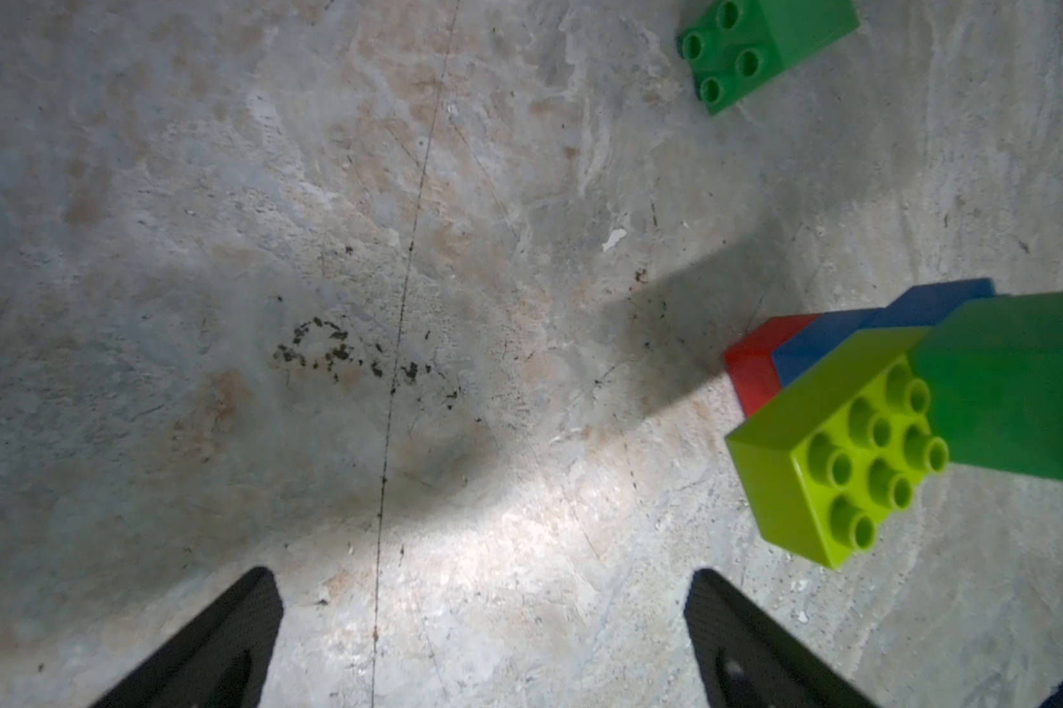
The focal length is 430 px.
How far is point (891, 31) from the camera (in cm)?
20.1
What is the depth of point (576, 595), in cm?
15.0
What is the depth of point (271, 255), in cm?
12.4
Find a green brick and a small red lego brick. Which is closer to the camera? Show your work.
Green brick: pixel (838, 450), depth ≈ 10.2 cm
Small red lego brick: pixel (748, 357), depth ≈ 15.8 cm
Comparison: 10.2 < 15.8
Closer to the camera: green brick
